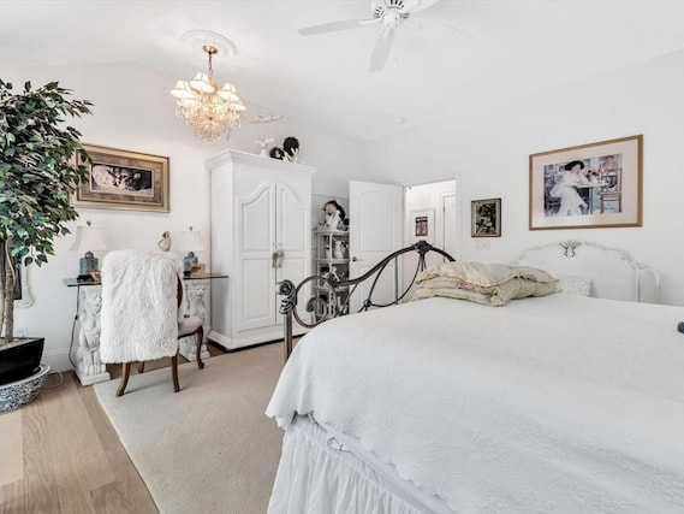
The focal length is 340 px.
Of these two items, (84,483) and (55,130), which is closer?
(84,483)

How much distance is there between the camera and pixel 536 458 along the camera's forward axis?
647 millimetres

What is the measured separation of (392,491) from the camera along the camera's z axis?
0.97 metres

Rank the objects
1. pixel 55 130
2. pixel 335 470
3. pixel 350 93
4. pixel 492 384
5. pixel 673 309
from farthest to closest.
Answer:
pixel 350 93, pixel 55 130, pixel 673 309, pixel 335 470, pixel 492 384

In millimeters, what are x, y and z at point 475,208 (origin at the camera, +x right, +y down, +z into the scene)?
(1564, -561, 3942)

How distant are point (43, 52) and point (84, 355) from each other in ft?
8.10

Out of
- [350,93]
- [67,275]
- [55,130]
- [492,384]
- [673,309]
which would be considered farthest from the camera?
[350,93]

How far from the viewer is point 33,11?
2.37m

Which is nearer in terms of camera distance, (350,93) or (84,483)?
(84,483)

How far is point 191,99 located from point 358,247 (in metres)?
2.49

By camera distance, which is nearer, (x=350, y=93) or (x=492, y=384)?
(x=492, y=384)

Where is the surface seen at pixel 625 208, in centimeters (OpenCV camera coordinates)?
(249, -42, 290)

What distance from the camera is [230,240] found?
3.61m

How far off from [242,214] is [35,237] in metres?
1.65

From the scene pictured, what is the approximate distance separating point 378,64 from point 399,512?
2.54 meters

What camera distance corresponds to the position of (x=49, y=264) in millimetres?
3077

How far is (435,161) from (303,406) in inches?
152

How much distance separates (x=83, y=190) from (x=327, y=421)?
10.9 ft

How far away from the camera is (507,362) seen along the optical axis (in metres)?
0.84

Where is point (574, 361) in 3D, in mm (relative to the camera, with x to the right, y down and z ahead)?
(593, 267, 850)

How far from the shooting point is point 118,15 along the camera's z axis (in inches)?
105

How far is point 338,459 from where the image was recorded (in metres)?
1.12

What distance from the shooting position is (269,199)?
3.83 meters
